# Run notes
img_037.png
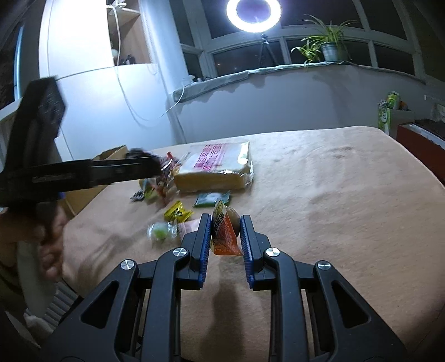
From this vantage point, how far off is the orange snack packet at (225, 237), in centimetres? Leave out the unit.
10.0

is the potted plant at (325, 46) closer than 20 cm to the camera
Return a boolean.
false

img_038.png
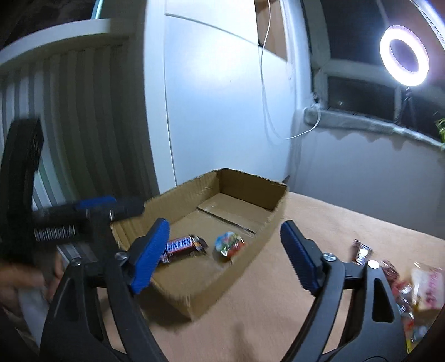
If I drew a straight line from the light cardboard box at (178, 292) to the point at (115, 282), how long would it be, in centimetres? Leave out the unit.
15.3

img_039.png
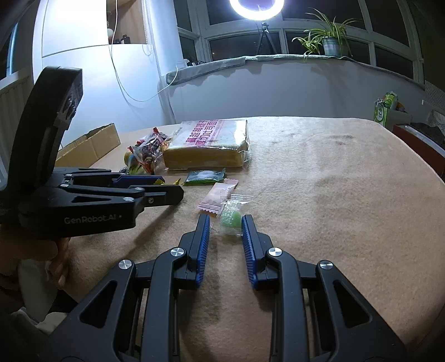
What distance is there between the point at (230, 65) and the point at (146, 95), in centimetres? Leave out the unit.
41.9

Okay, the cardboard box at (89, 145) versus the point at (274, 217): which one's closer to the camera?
point at (274, 217)

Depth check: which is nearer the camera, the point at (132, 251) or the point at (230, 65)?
point at (132, 251)

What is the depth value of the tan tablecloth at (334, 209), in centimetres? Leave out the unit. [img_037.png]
14.7

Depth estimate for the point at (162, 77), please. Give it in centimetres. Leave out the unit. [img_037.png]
80.3

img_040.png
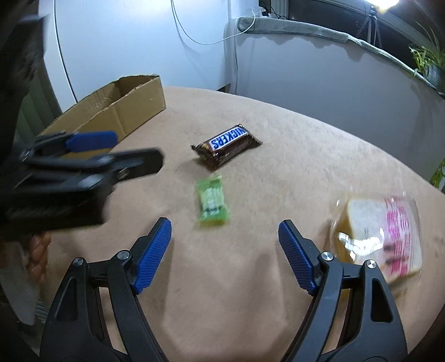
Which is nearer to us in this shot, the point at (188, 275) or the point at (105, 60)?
point at (188, 275)

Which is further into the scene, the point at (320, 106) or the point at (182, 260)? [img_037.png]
point at (320, 106)

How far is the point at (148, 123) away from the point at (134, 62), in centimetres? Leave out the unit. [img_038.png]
11.5

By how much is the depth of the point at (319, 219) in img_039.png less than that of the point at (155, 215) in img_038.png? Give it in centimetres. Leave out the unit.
15.1

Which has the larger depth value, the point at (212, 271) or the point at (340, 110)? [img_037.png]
point at (340, 110)

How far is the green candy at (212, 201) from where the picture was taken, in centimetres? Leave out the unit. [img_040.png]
15.1

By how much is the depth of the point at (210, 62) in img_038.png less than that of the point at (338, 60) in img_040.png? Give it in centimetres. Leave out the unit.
10.1

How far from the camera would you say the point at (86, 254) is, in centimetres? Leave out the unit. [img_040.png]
11.3

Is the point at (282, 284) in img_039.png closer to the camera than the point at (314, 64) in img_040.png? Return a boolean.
true

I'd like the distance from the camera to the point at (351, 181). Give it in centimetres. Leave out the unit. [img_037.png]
17.2

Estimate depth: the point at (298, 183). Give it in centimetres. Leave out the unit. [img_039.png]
15.8

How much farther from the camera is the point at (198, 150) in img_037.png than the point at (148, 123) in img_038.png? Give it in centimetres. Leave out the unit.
4.5

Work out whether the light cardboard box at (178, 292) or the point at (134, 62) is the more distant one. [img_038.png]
point at (134, 62)

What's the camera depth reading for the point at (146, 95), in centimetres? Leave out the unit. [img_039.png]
71.0

